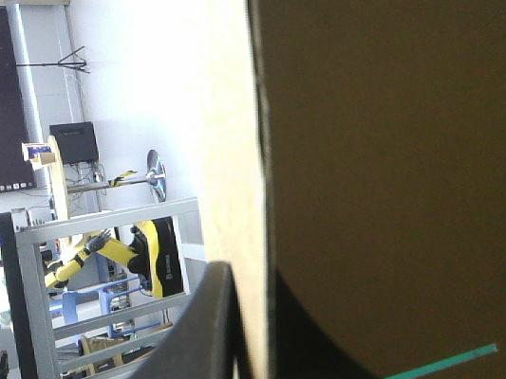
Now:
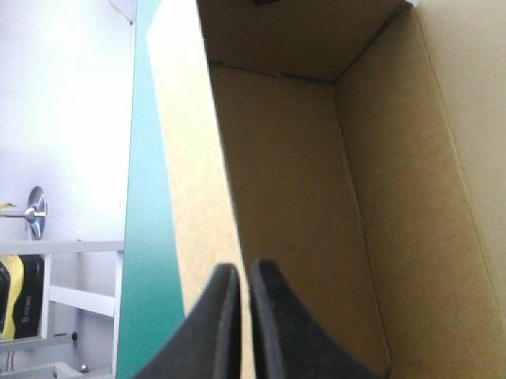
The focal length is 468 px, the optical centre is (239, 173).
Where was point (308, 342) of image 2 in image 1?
on the gripper
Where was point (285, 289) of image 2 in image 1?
on the gripper
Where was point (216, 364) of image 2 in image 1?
on the gripper
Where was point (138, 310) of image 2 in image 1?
hidden
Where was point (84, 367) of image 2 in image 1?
hidden
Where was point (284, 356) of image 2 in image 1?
on the gripper
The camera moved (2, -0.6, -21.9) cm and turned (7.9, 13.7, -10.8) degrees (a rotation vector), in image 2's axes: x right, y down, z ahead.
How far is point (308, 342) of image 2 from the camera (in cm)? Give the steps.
Match in image 1: it moves with the camera, so can't triangulate
Depth by eye ≈ 8.0 cm
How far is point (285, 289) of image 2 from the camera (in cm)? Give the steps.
Match in image 1: it moves with the camera, so can't triangulate
Depth by eye ≈ 9.9 cm
